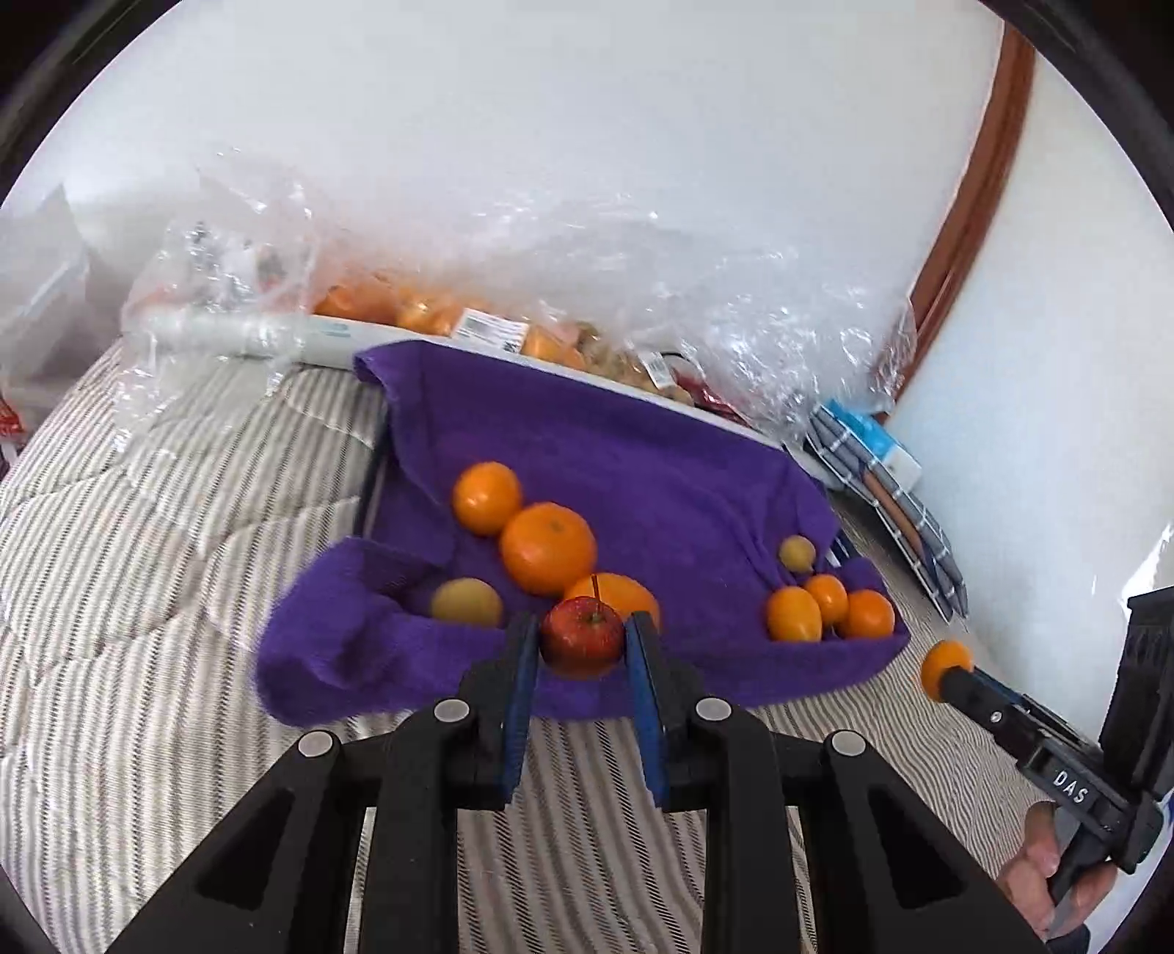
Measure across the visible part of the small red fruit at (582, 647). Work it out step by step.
Actual size ~ 2.2 cm
Endpoints: (582, 596), (582, 679)
Apparent size = 679 - 596 = 83 px
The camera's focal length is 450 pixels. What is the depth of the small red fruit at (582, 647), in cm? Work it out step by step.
Distance = focal length * actual size / apparent size = 450 * 2.2 / 83 = 11.9 cm
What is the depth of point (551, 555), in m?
0.181
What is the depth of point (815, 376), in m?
0.385
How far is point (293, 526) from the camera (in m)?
0.172
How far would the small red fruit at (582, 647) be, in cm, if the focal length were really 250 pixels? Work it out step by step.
Distance = focal length * actual size / apparent size = 250 * 2.2 / 83 = 6.6 cm
